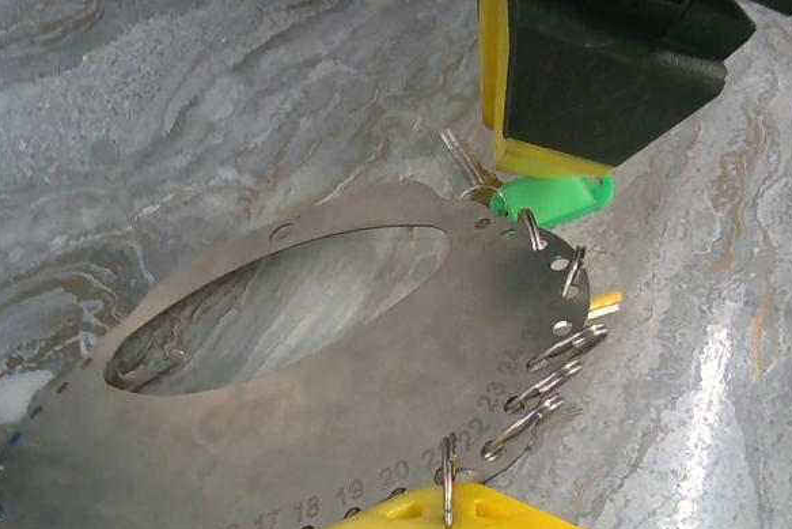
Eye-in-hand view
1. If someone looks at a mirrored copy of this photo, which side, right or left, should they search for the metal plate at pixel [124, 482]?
right
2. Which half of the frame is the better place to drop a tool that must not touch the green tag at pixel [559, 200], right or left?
left
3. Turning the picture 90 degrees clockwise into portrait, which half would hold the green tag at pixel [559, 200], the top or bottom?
bottom
